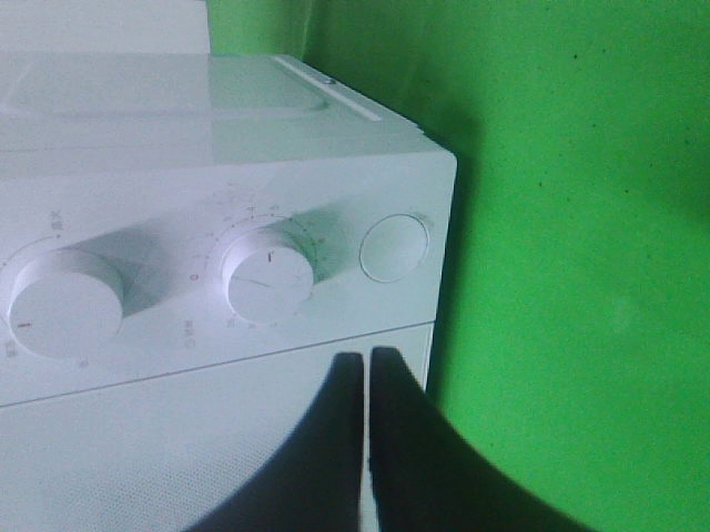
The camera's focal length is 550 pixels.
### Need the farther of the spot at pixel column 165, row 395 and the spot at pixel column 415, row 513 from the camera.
the spot at pixel column 165, row 395

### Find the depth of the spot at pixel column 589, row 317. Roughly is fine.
21 cm

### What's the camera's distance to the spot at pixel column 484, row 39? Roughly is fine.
26 cm

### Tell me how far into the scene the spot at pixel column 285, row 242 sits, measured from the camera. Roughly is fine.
22 cm

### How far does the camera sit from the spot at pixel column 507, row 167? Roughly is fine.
25 cm

